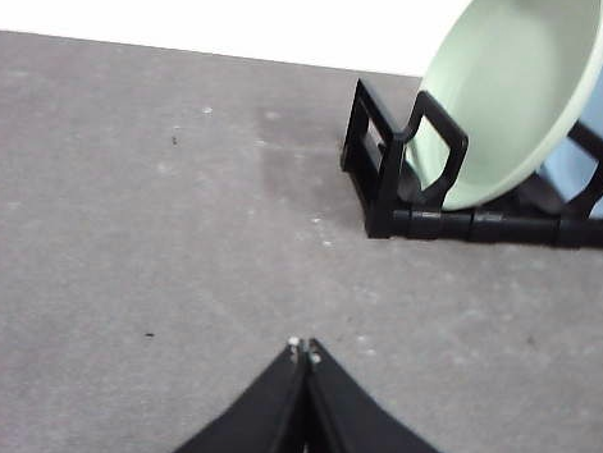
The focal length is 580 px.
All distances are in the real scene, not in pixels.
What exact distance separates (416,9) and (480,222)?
421 millimetres

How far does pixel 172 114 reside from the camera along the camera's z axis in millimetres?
547

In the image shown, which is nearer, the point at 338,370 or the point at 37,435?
the point at 338,370

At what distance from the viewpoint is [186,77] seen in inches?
25.21

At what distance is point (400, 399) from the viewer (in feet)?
0.944

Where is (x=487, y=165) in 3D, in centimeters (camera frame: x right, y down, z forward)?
(13.7, -4.5, 43.0)

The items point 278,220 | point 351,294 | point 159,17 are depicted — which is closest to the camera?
point 351,294

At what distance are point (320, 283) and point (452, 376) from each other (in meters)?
0.096

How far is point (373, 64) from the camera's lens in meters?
0.775

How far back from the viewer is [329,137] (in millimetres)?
559

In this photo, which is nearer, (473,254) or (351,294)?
(351,294)

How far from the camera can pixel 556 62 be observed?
409 millimetres

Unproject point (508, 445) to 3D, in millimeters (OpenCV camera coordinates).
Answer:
(98, 104, 274)

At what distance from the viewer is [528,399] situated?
30.1 centimetres

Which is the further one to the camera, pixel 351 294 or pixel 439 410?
pixel 351 294

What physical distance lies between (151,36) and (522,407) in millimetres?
600

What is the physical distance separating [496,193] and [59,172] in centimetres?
30.7

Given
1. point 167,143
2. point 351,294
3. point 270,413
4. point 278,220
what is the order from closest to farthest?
point 270,413
point 351,294
point 278,220
point 167,143

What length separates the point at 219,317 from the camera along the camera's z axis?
31.8 cm

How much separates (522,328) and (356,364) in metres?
0.116

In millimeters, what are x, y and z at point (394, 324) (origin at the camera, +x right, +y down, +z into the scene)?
(55, 57, 337)

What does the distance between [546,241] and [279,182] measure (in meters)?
0.210

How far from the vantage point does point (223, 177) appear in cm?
45.7
